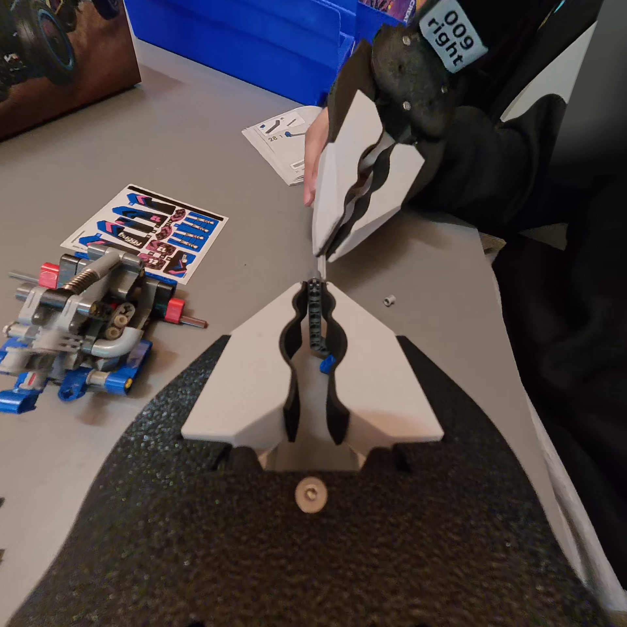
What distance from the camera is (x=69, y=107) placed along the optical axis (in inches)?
9.52

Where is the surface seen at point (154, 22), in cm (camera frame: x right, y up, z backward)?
(-20.8, 38.0, -34.3)

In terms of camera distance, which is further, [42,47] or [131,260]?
[42,47]

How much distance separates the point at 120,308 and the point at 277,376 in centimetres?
11.3

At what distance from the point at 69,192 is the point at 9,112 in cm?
8.2

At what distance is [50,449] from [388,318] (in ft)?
0.707

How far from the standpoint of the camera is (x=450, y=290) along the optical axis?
0.836ft

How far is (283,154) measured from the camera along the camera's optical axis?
0.295 meters

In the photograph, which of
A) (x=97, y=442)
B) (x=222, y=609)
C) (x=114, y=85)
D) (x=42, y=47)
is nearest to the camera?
(x=222, y=609)

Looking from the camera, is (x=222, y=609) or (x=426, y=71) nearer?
(x=222, y=609)

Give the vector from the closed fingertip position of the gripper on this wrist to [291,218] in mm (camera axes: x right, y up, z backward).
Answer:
(-21, 76, -98)

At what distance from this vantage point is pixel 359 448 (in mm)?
71

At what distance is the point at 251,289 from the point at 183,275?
49mm

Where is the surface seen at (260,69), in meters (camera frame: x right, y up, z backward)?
(-0.073, 0.336, -0.362)

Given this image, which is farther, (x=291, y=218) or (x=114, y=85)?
(x=114, y=85)

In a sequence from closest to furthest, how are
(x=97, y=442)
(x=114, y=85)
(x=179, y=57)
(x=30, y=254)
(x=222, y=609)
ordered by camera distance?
(x=222, y=609) < (x=97, y=442) < (x=30, y=254) < (x=114, y=85) < (x=179, y=57)

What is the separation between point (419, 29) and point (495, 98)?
832 mm

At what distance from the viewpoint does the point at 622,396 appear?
0.684 feet

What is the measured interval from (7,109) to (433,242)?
387mm

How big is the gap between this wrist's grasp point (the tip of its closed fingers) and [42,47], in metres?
0.296

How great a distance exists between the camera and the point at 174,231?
208 mm

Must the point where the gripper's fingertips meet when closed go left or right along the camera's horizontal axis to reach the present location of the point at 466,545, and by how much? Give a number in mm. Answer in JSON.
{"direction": "right", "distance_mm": 25}

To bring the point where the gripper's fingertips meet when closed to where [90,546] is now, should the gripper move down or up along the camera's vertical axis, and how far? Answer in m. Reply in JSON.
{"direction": "down", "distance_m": 0.055}

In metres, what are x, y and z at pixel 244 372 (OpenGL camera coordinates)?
(-0.021, -0.018, -0.081)

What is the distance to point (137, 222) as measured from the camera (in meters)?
0.203

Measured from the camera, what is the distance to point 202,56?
36.4 cm

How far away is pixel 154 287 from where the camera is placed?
0.156 metres
